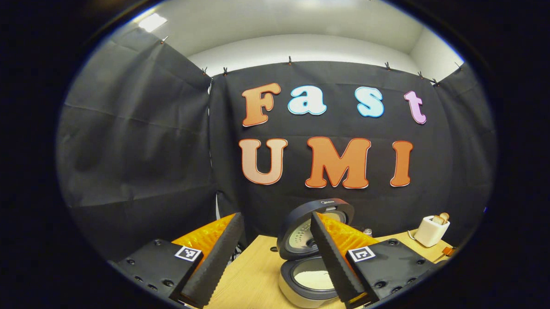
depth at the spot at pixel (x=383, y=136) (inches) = 26.3
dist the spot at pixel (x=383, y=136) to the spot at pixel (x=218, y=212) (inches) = 48.2
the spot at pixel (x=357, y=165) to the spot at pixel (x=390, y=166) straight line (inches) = 8.6
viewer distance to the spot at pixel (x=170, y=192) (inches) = 23.5
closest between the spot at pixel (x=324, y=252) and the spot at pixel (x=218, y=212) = spot at pixel (x=324, y=252)
